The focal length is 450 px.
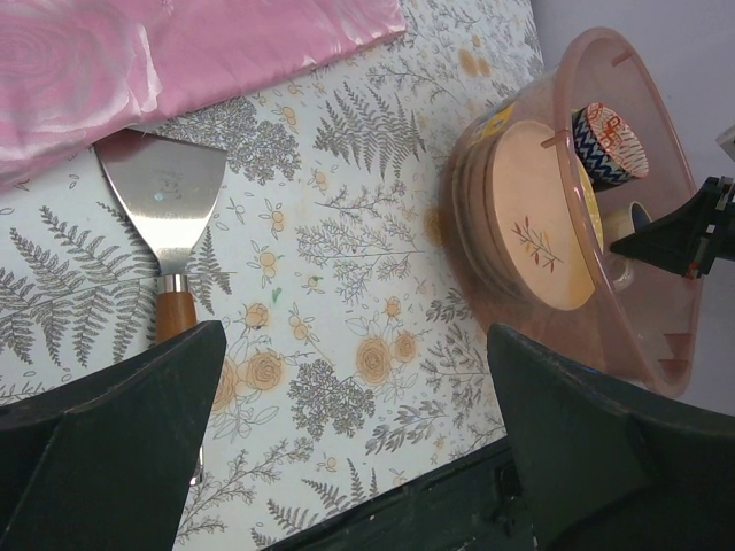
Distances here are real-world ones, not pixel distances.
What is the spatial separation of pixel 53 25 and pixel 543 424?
1.050 feet

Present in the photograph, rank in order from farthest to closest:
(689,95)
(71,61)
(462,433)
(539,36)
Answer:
(539,36), (689,95), (462,433), (71,61)

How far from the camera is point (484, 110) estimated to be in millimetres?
597

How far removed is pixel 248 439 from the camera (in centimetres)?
30.2

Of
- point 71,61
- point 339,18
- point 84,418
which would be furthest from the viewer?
point 339,18

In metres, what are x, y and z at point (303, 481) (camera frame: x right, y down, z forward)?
(-0.039, 0.146, 0.323)

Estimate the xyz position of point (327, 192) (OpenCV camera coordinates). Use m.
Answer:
(-0.026, -0.076, 0.390)

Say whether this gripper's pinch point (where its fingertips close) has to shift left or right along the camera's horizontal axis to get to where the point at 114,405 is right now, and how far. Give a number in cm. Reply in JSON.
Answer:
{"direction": "left", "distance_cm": 4.4}

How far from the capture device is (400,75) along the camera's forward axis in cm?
49.1

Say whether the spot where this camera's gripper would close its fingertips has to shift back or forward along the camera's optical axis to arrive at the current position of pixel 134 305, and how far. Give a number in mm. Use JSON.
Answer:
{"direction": "forward", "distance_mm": 122}

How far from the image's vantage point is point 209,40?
0.325m

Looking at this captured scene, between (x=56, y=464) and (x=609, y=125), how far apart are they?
0.688 metres

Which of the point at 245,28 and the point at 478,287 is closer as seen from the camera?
the point at 245,28

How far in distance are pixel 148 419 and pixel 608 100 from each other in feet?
2.236

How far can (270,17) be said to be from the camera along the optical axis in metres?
0.366

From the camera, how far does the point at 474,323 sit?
494mm

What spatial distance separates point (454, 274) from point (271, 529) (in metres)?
0.300

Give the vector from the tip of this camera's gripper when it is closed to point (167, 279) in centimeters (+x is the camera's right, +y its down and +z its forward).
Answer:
(-11.5, -1.8, 12.5)

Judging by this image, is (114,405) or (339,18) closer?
(114,405)

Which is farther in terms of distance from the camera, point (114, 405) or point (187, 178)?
point (187, 178)

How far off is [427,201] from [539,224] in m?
0.119

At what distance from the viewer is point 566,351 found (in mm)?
461

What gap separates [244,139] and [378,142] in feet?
0.492

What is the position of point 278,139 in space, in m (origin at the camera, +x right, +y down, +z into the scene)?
(-0.065, -0.114, 0.367)

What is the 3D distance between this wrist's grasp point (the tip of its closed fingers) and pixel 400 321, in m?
0.273

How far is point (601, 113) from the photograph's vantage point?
0.586 m

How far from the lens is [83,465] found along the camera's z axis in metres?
0.075
